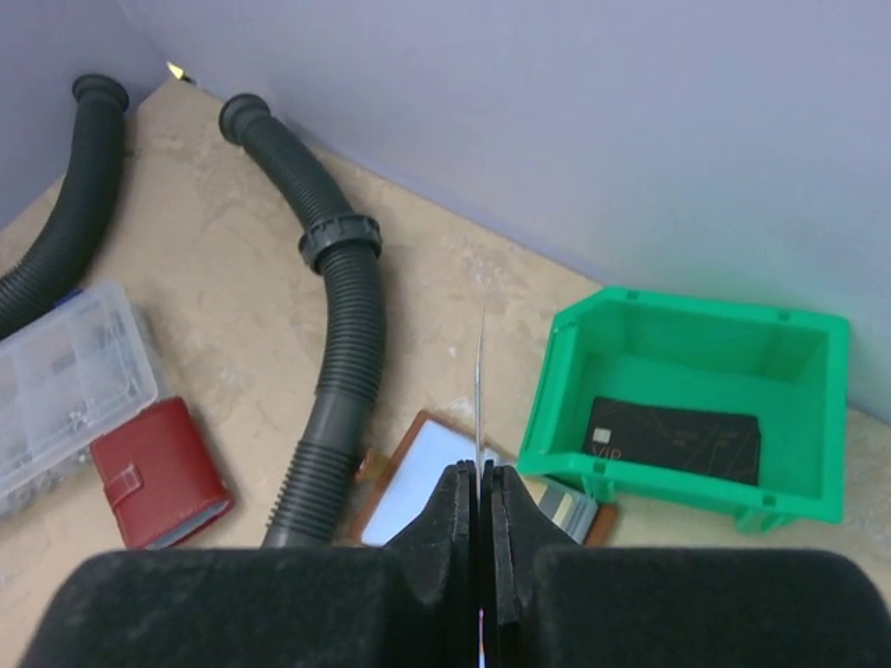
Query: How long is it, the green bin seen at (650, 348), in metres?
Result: ~0.182 metres
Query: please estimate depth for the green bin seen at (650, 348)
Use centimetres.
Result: ~42.6 centimetres
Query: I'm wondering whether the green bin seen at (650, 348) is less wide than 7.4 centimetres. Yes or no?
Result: no
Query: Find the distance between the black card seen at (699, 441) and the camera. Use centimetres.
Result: ~40.7 centimetres
